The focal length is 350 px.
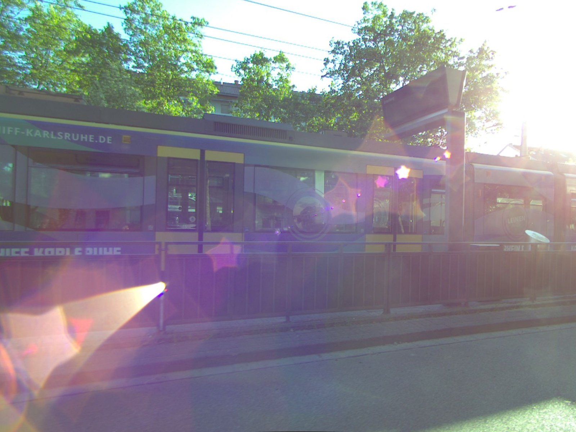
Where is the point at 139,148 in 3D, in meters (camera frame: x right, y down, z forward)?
(-2.52, -1.11, 6.17)

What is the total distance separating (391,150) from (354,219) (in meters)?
1.89

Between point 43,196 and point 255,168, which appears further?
point 255,168

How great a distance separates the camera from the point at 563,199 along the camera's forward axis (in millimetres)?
9865

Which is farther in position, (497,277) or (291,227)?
(291,227)

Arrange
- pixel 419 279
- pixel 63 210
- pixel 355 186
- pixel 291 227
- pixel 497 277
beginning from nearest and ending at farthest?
pixel 419 279, pixel 497 277, pixel 63 210, pixel 291 227, pixel 355 186

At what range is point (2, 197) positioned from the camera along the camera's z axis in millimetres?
5519

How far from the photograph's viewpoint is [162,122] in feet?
21.2

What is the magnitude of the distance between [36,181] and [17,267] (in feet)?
9.38

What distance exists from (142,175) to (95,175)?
70 centimetres

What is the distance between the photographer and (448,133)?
5113 mm

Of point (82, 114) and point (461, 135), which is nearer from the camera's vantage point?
point (461, 135)

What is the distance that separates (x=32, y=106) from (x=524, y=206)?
11135 mm

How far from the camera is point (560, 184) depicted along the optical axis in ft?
32.3

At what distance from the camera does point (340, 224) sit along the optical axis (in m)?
7.44

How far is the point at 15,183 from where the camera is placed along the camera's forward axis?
18.4 feet

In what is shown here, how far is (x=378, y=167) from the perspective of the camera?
7.68m

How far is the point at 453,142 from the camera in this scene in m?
5.22

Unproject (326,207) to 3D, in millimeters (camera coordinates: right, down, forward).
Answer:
(802, -173, 7354)

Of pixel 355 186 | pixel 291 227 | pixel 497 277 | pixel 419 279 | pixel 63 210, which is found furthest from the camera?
pixel 355 186

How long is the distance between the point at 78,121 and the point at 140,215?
67.6 inches

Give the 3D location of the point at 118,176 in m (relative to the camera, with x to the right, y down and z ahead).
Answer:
(-2.82, -0.64, 6.06)

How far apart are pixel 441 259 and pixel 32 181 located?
631cm
